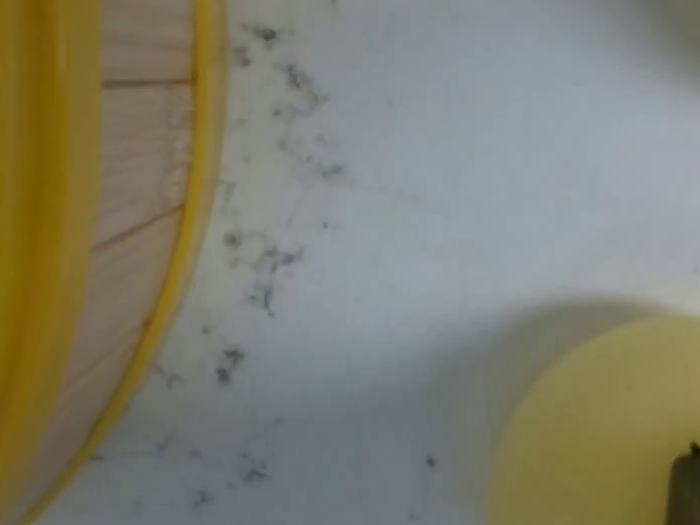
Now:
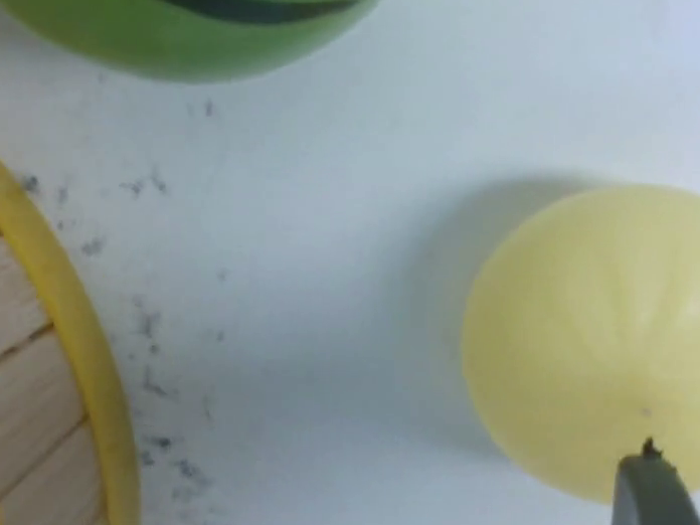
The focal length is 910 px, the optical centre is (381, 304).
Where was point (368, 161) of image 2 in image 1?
out of view
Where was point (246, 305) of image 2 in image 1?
out of view
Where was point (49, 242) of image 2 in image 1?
out of view
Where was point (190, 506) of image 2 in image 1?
[293, 127]
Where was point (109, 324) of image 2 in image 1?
out of view
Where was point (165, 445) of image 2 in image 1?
[271, 33]
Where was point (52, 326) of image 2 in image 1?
out of view
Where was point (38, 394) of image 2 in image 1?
out of view
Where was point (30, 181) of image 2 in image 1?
out of view
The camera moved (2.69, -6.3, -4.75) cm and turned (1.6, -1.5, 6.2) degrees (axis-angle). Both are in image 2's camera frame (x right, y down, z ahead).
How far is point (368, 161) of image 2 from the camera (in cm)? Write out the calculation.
Match in image 1: out of view, so can't triangulate
Depth by eye ≈ 17.0 cm
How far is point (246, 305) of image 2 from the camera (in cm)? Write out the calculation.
Match in image 1: out of view, so can't triangulate
Depth by eye ≈ 17.7 cm
